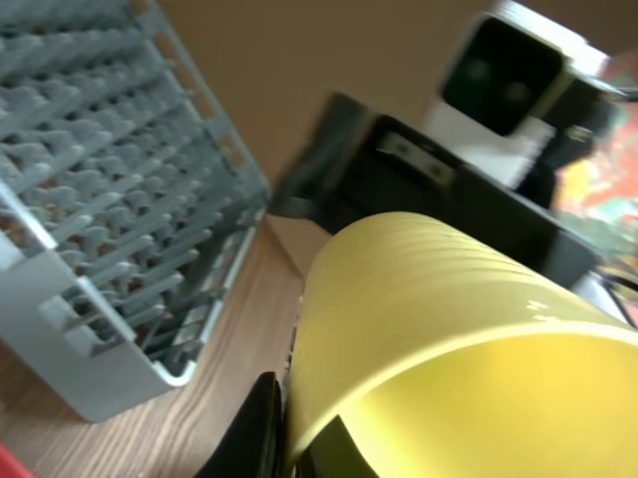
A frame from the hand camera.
<question>What's farther from the viewpoint: the spot at pixel (x=125, y=316) or the spot at pixel (x=68, y=458)?</question>
<answer>spot at pixel (x=125, y=316)</answer>
<question>What's farther from the viewpoint: the spot at pixel (x=189, y=116) or the spot at pixel (x=223, y=41)?</question>
<answer>spot at pixel (x=223, y=41)</answer>
<question>What's farther from the viewpoint: the spot at pixel (x=17, y=372) or the spot at pixel (x=113, y=96)?</question>
<answer>spot at pixel (x=113, y=96)</answer>
<question>depth from camera for the spot at pixel (x=201, y=206)
(in millimeters) Number only.</question>
<answer>657</answer>
<question>Tell me how far it is between the spot at pixel (x=201, y=206) and the spot at pixel (x=68, y=458). (in millimeters) Number only.</question>
<answer>389</answer>
<question>What is the direct line distance between the spot at pixel (x=113, y=96) and the spot at pixel (x=189, y=116), in millimeters? Number only.</question>
<answer>144</answer>
